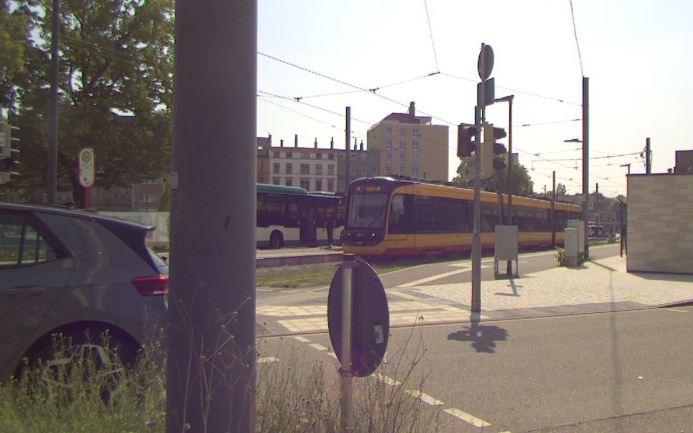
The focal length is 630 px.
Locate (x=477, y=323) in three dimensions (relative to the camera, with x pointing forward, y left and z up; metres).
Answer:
(9.42, -1.99, -1.55)

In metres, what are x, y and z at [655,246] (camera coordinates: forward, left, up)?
(18.15, -9.20, -0.87)

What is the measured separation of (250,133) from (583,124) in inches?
963

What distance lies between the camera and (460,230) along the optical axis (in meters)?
30.5

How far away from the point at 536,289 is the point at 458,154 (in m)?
3.78

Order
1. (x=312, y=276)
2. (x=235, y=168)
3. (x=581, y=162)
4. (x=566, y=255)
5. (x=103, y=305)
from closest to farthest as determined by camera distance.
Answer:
(x=235, y=168) < (x=103, y=305) < (x=312, y=276) < (x=566, y=255) < (x=581, y=162)

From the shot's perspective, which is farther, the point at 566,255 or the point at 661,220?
the point at 566,255

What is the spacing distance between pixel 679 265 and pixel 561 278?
5.62m

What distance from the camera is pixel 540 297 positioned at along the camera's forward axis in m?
12.0

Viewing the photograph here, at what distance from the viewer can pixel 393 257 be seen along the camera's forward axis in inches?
966

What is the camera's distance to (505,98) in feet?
54.7

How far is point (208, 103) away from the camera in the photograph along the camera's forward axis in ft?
8.06

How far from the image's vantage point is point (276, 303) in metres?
10.8

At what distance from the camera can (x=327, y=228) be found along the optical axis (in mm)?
33156

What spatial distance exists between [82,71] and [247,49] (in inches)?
2001

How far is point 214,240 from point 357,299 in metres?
1.01

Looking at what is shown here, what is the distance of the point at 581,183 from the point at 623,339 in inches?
711

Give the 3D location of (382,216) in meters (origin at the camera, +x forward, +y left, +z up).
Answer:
(25.28, -1.48, 0.00)

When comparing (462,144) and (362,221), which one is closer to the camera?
(462,144)

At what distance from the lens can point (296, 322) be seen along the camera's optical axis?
914cm

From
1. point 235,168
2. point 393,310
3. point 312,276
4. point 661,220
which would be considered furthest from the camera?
point 661,220

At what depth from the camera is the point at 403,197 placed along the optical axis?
1018 inches
